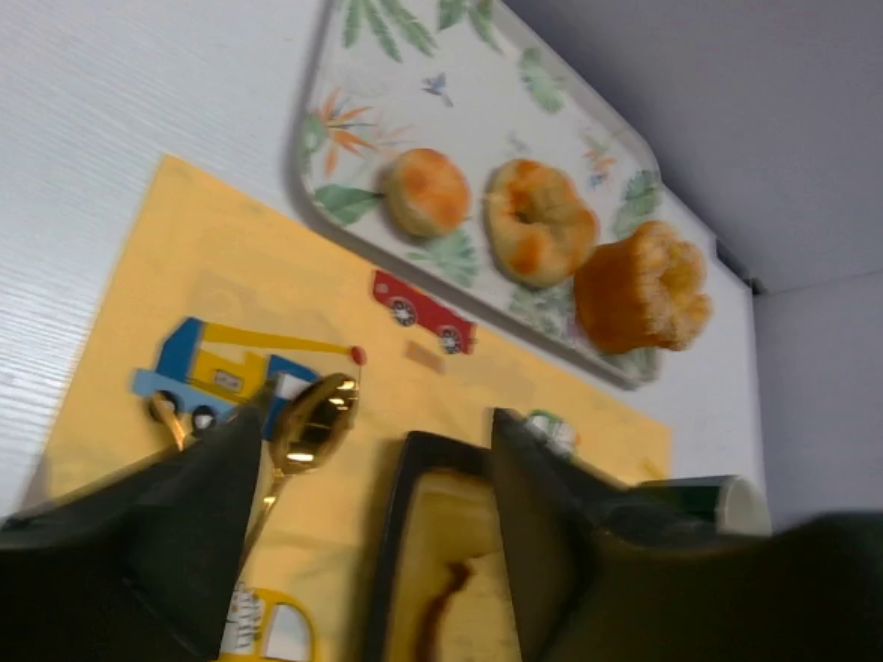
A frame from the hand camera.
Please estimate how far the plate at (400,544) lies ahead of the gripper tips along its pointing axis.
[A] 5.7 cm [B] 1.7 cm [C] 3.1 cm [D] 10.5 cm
A
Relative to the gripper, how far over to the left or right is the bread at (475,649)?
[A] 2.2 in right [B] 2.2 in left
A
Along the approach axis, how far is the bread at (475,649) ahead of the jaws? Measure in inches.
0.4 in
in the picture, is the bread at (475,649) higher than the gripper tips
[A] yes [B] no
B
